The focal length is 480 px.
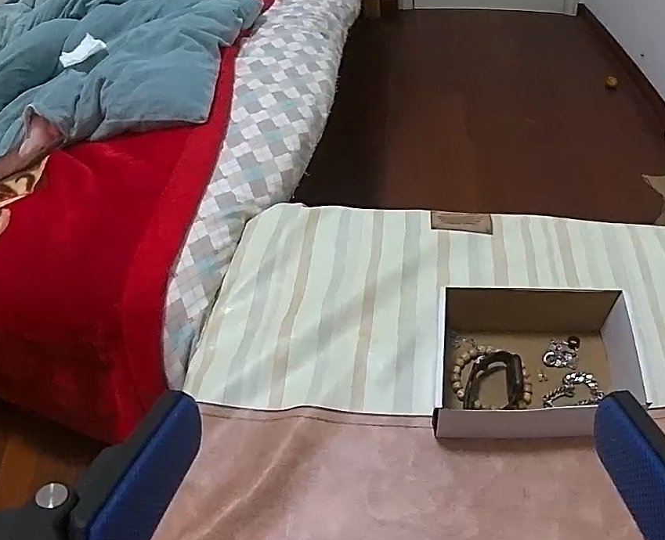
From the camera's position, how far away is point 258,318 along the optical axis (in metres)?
0.52

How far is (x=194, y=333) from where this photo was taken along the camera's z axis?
20.35 inches

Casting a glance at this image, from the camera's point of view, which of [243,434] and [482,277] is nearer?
[243,434]

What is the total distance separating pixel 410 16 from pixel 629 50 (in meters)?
1.07

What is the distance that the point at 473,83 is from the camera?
1638 millimetres

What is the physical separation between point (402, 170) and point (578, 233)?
0.87 m

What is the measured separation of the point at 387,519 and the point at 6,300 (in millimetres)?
543

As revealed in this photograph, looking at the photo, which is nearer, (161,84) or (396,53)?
(161,84)

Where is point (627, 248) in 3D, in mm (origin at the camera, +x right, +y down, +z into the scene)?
(355, -24, 504)

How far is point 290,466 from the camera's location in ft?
1.33

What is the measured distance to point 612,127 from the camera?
1.38 m

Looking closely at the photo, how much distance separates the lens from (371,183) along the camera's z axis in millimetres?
1337

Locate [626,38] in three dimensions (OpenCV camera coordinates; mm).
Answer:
(1206, -978, 1567)

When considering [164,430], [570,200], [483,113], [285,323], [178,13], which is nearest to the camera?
[164,430]

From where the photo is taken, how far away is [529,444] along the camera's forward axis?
1.269ft

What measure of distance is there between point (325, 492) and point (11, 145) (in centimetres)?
76.6

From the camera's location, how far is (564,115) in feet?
4.77

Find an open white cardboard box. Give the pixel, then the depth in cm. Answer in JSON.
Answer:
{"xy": [627, 341], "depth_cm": 37.6}

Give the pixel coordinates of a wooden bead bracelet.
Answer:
(462, 369)
